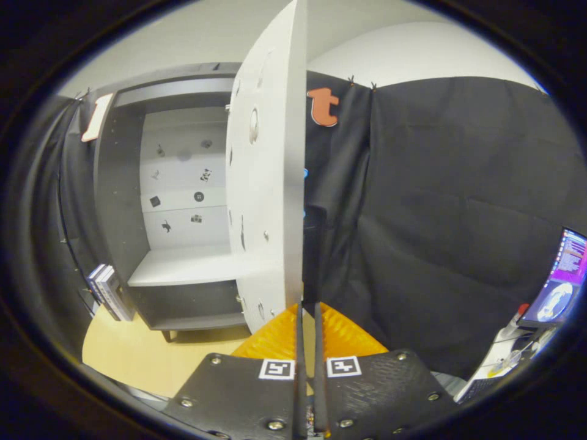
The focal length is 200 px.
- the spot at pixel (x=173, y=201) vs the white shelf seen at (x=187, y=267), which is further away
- The spot at pixel (x=173, y=201) sits farther back.
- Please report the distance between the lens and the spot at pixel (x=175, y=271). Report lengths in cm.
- 47.6 cm, roughly.
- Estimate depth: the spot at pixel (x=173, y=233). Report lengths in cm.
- I'd estimate 63.4 cm.
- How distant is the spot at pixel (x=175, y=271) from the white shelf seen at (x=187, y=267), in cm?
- Roughly 3.7 cm in a straight line.
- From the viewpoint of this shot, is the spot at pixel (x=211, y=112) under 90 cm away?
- Yep.
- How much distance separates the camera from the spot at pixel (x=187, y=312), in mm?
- Looks like 535 mm.
